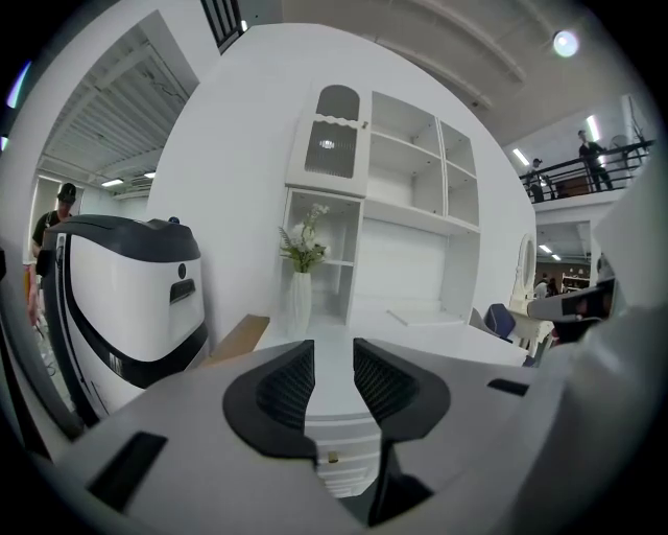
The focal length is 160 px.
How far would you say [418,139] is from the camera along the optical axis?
773 millimetres

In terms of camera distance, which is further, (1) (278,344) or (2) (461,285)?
(2) (461,285)

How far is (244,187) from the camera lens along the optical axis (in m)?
0.710

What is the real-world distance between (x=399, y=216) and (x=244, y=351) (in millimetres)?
838

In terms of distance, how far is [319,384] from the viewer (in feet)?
0.933

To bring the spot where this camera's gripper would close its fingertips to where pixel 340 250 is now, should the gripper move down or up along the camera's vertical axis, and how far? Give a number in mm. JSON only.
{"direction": "up", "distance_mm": 136}

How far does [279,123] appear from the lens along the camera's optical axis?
0.701 meters

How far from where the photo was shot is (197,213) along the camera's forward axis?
683 millimetres

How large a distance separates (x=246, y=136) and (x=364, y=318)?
46.45 inches

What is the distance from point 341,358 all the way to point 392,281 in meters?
0.592

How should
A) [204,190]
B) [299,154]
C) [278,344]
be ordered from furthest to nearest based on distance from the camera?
[204,190] → [299,154] → [278,344]

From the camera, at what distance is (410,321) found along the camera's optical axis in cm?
68.5

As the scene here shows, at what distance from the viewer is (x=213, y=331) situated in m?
0.727

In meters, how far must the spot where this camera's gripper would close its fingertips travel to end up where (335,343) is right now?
0.400

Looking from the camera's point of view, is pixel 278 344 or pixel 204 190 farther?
pixel 204 190

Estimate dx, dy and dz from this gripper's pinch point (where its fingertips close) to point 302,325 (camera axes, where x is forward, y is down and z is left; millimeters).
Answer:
(346, 125, 104)

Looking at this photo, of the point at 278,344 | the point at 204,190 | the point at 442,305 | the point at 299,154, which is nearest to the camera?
the point at 278,344

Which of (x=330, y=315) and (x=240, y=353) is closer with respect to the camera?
(x=240, y=353)

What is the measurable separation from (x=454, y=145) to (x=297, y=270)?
1.257 meters

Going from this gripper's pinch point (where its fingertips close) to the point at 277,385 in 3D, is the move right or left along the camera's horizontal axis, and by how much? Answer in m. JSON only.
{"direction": "left", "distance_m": 0.037}

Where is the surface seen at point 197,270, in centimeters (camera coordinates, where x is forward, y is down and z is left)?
(53.8, 1.5, 56.6)

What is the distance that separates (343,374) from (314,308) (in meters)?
0.459

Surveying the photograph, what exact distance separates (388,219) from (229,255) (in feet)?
2.785

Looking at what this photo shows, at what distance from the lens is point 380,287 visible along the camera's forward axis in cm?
85.0

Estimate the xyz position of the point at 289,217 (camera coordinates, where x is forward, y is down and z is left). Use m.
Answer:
(0.549, -0.177, 0.160)

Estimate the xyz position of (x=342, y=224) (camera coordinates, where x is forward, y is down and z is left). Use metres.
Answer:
(0.790, -0.217, -0.047)

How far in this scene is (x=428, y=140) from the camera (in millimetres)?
678
